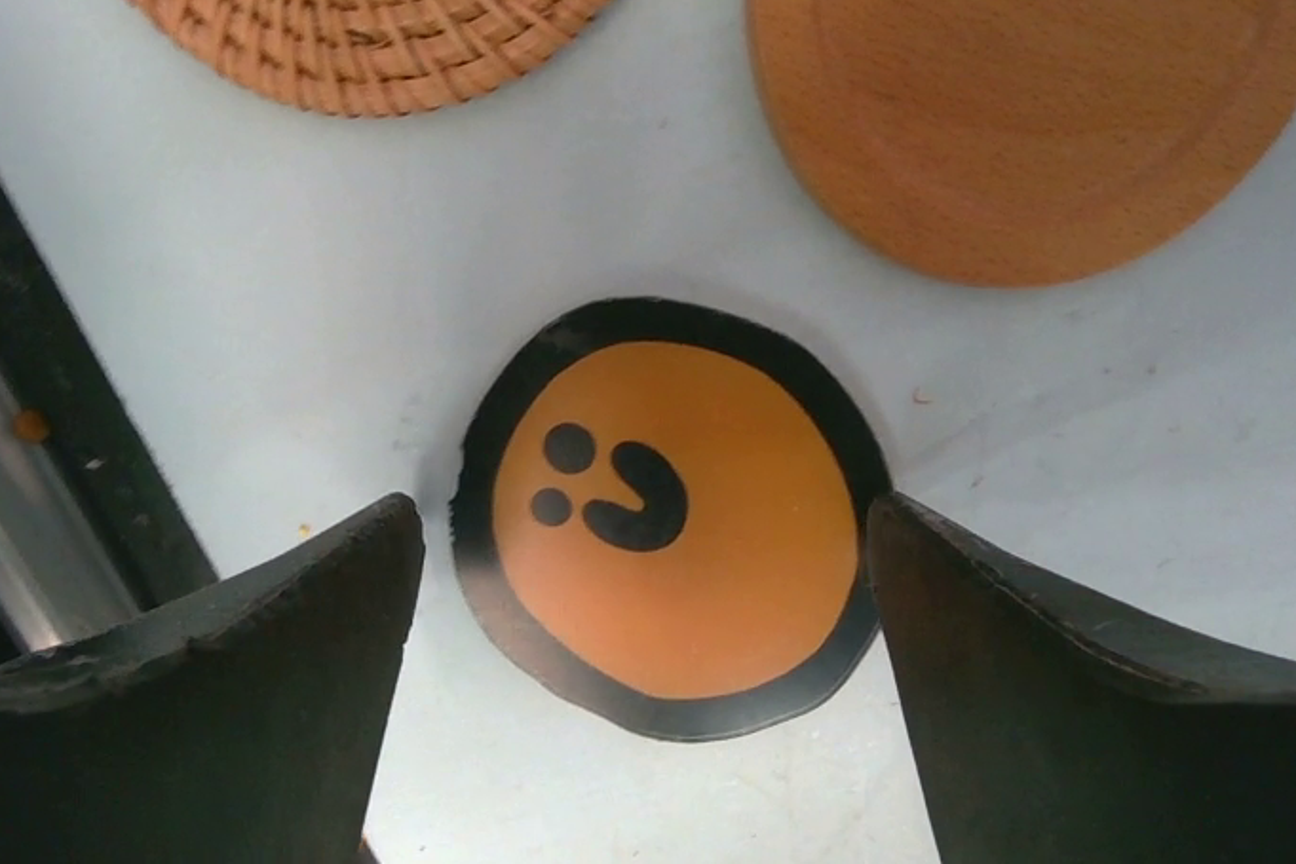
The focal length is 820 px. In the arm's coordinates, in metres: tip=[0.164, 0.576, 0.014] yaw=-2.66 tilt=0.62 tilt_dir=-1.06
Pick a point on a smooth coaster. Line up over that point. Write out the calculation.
Smooth coaster: pixel (673, 479)
Where the gripper would land: (640, 499)
Offset right in the picture ≈ 0.006 m
Offset up in the picture ≈ 0.003 m
Picture right, in the arm's axes = (cos(yaw), sin(yaw)) = (cos(-2.66), sin(-2.66)) = (-0.886, -0.463)
Picture up, in the arm's axes = (-sin(yaw), cos(yaw)) = (0.463, -0.886)
Move = offset right · picture right + offset up · picture up = 0.006 · (-0.886, -0.463) + 0.003 · (0.463, -0.886) = (-0.004, -0.005) m
New position = tip + move = (0.164, 0.576) + (-0.004, -0.005) = (0.160, 0.571) m
Distance to move = √((-0.004)² + (-0.005)²) = 0.006 m
Lined up already (within 0.02 m)? 0.006 < 0.02, so yes
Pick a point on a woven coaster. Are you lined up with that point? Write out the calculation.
Woven coaster: pixel (354, 33)
Where the gripper would land: (640, 499)
Offset right in the picture ≈ -0.044 m
Offset up in the picture ≈ 0.080 m
Picture right, in the arm's axes = (cos(yaw), sin(yaw)) = (cos(-2.66), sin(-2.66)) = (-0.886, -0.463)
Picture up, in the arm's axes = (-sin(yaw), cos(yaw)) = (0.463, -0.886)
Move = offset right · picture right + offset up · picture up = -0.044 · (-0.886, -0.463) + 0.080 · (0.463, -0.886) = (0.076, -0.051) m
New position = tip + move = (0.164, 0.576) + (0.076, -0.051) = (0.240, 0.525) m
Distance to move = √(0.076² + (-0.051)²) = 0.092 m
Lined up (within 0.02 m)? 0.092 ≥ 0.02, so no
